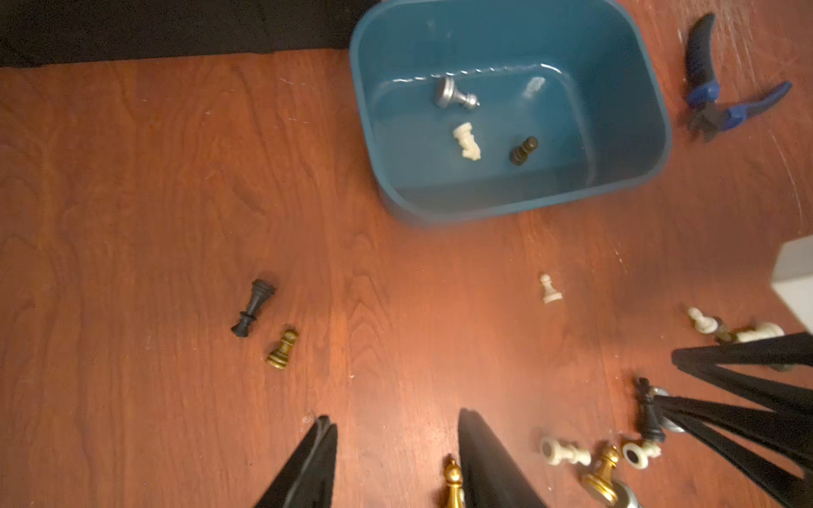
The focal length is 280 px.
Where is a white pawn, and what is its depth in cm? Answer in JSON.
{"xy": [577, 456], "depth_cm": 24.3}
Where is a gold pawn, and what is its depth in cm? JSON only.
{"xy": [277, 358], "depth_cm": 21.4}
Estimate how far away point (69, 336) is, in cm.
21.0
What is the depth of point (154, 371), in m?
0.214
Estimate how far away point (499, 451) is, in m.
0.072
